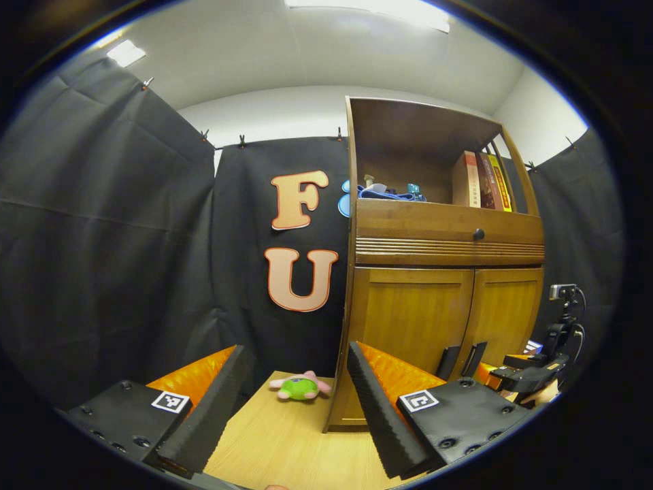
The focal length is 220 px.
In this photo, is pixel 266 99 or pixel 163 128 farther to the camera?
pixel 266 99

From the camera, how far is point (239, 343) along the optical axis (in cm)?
96.8

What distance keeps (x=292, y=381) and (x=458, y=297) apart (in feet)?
2.287

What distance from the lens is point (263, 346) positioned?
3.280 feet

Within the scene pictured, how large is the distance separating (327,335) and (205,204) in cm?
96.8

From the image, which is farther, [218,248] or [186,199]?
[218,248]

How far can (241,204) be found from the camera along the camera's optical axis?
3.486 feet

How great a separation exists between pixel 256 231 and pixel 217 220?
0.224 m

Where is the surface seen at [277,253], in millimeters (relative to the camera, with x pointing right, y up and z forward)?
(-227, -46, 1001)

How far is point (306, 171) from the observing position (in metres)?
1.065

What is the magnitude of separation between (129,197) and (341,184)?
910 millimetres

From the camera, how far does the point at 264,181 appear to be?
1.071m

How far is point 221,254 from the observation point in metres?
0.995

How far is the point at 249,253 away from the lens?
40.78 inches

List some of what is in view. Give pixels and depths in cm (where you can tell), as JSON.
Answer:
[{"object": "light wooden table", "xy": [282, 442]}, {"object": "cabinet", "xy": [411, 320], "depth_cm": 42.8}]

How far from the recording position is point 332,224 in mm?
996

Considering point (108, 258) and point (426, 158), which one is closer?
point (108, 258)

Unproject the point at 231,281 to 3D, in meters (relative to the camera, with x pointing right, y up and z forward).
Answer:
(-0.468, -0.208, 0.993)
